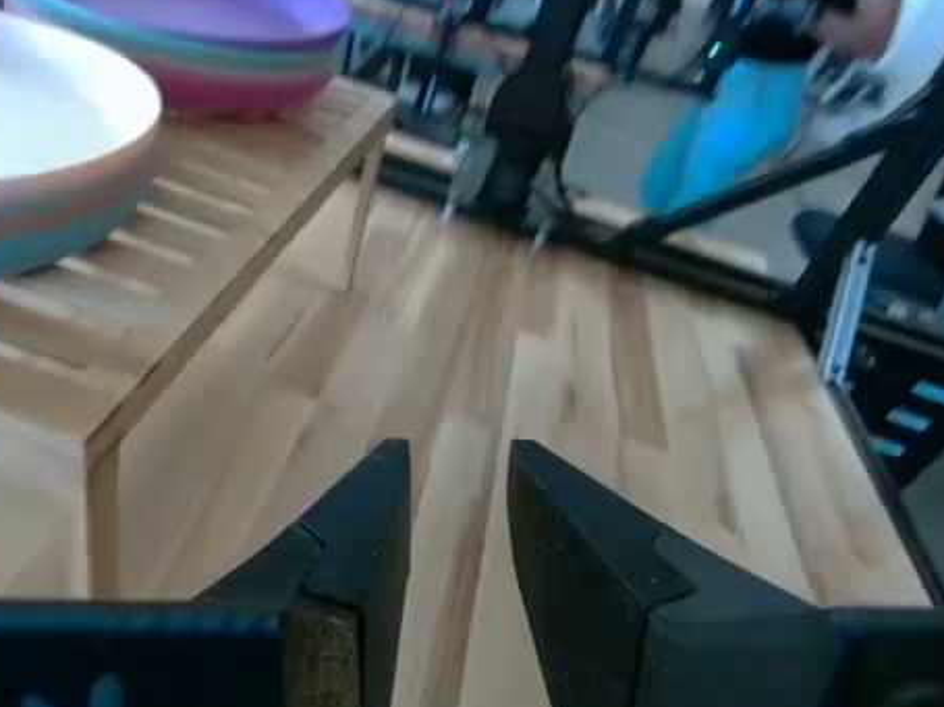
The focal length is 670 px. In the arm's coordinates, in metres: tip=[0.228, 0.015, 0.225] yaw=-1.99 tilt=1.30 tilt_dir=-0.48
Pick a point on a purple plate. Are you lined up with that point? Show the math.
Purple plate: pixel (274, 13)
Spot straight below the gripper: below the image
Error right in the image ≈ -0.102 m
Error up in the image ≈ 0.437 m
Image right, in the arm's axes = (cos(yaw), sin(yaw)) = (cos(-1.99), sin(-1.99)) = (-0.407, -0.913)
Image up, in the arm's axes = (-sin(yaw), cos(yaw)) = (0.913, -0.407)
Move = error right × image right + error up × image up = -0.102 × (-0.407, -0.913) + 0.437 × (0.913, -0.407) = (0.440, -0.085) m
Goal = tip + move = (0.228, 0.015) + (0.440, -0.085) = (0.668, -0.070) m
Length of the move = √(0.440² + (-0.085)²) = 0.448 m
Lined up (within 0.02 m)? 0.448 ≥ 0.02, so no
